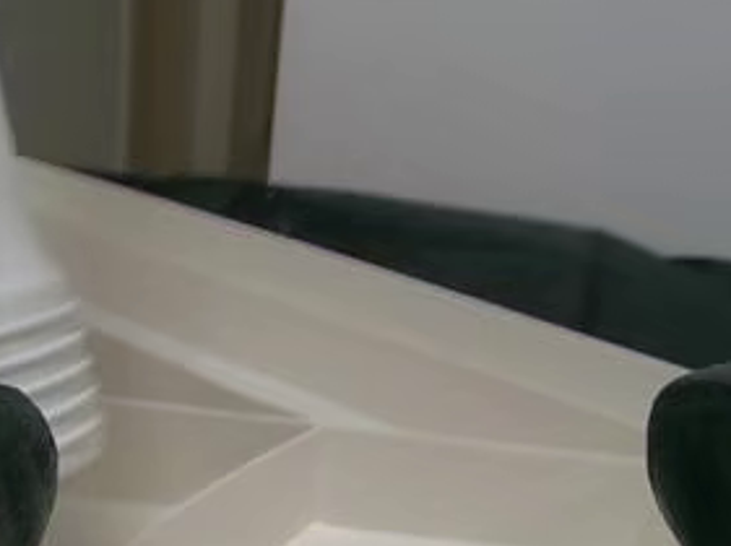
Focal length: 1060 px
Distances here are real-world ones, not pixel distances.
the point at column 576, row 167 → the point at column 347, row 126 length: 12.3 cm
the point at column 347, row 126 observed depth: 57.8 cm
the point at column 703, row 250 camera range: 54.2 cm
